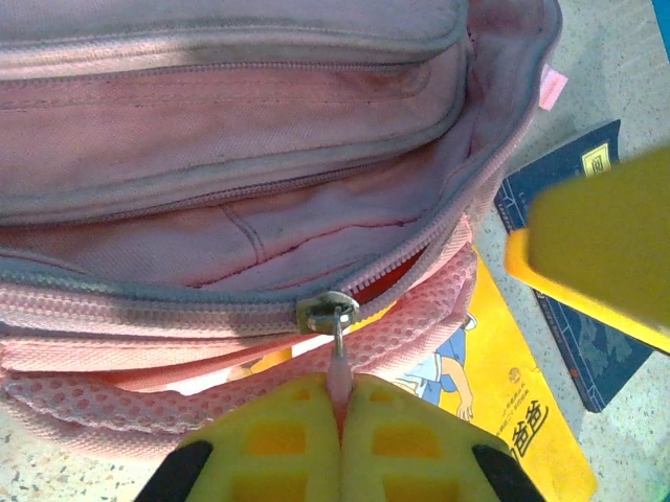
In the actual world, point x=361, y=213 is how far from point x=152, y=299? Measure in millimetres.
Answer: 73
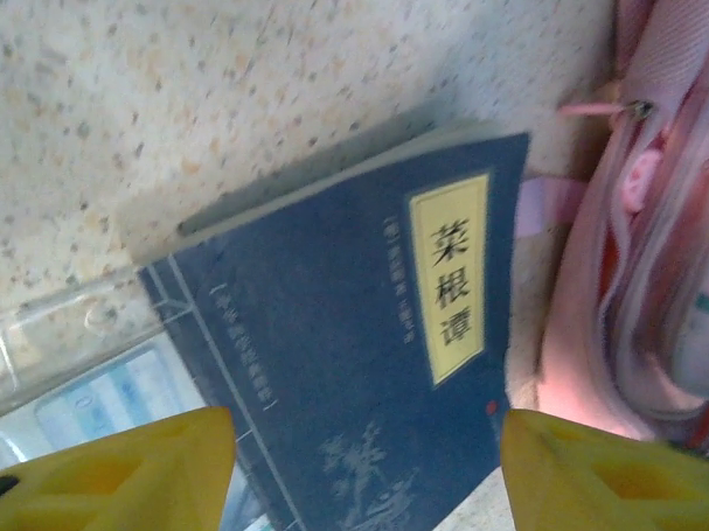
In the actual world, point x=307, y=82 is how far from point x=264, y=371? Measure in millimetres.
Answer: 96
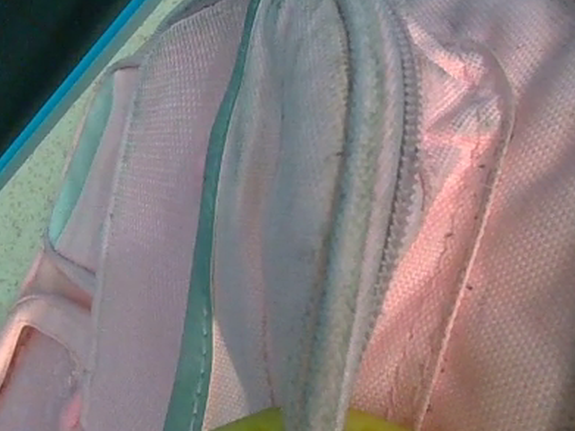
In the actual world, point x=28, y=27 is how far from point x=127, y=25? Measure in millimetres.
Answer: 73
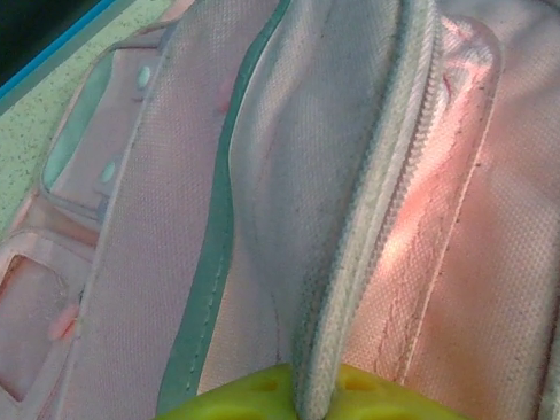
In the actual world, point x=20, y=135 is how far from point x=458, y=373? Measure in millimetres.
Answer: 365
